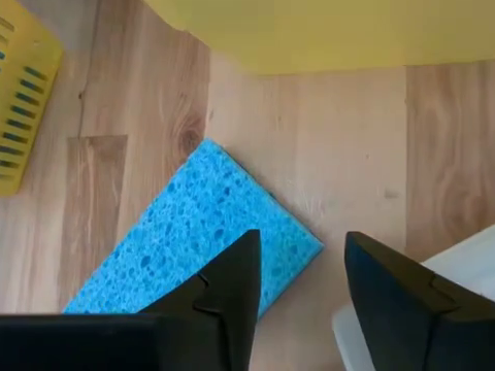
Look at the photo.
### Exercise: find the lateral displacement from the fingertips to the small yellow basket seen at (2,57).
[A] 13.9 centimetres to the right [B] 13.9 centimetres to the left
B

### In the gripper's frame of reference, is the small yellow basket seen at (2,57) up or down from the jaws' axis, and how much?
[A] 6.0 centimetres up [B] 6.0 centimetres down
A

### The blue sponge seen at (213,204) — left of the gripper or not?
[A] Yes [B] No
A

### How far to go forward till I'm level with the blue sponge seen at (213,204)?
2.9 centimetres.

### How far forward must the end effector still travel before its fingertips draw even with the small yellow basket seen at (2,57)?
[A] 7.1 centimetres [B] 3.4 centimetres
A

